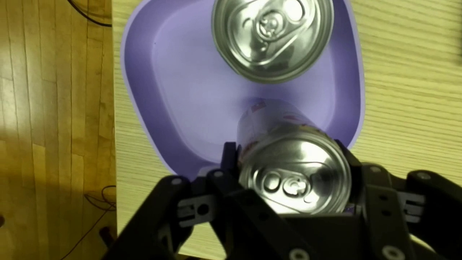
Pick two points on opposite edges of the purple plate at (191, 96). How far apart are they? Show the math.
Actual size ≈ 18.7 cm
Opposite edges: (127, 89), (364, 89)
Size in the image = 364 - 127 = 237 px
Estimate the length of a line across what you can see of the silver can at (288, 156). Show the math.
Actual size ≈ 5.2 cm
Opposite edges: (239, 156), (344, 156)
Size in the image = 344 - 239 = 105 px
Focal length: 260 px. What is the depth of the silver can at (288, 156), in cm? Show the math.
Depth = focal length × actual size / size in the image = 260 × 5.2 / 105 = 12.9 cm
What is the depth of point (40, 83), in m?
1.05
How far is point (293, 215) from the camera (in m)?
0.10
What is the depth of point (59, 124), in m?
1.11
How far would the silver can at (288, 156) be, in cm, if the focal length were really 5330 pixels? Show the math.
Depth = focal length × actual size / size in the image = 5330 × 5.2 / 105 = 264.0 cm
